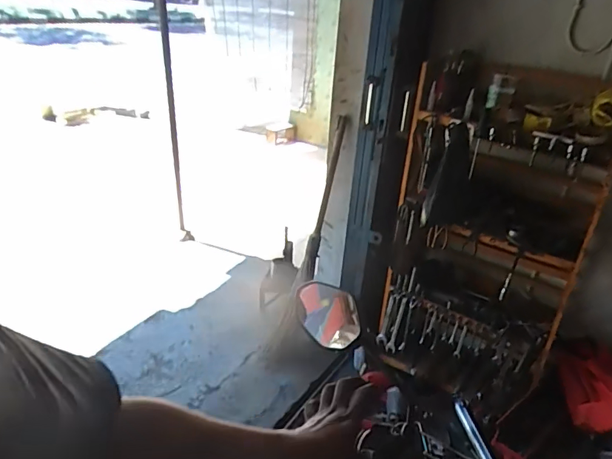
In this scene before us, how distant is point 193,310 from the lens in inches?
84.89

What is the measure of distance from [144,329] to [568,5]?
208.8cm

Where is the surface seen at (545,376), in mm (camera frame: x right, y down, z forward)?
(842, 516, 1524)

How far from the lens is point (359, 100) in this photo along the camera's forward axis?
1766 millimetres

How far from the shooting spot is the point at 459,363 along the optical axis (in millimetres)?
1684

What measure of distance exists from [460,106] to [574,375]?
999 mm

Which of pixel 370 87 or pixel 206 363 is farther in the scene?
pixel 206 363

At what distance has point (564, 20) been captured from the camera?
1.41 metres

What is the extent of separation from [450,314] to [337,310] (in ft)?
2.11

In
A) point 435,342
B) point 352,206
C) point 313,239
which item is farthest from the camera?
point 313,239

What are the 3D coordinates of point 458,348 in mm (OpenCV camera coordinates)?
(579, 450, 1668)

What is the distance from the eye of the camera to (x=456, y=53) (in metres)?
1.51

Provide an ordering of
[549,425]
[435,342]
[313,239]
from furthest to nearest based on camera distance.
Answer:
[313,239] → [435,342] → [549,425]

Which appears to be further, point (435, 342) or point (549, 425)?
point (435, 342)

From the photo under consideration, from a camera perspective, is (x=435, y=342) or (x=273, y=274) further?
(x=273, y=274)

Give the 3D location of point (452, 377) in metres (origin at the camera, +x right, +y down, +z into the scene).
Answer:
(0.559, 0.565, 1.684)

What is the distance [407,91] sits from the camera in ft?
4.98

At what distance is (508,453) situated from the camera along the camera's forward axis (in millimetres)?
1478

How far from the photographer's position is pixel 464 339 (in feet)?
5.47

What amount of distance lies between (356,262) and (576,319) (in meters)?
0.88

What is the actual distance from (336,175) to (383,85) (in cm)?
45.3

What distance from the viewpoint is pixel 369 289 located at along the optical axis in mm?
1807

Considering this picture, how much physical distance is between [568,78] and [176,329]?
5.935 feet
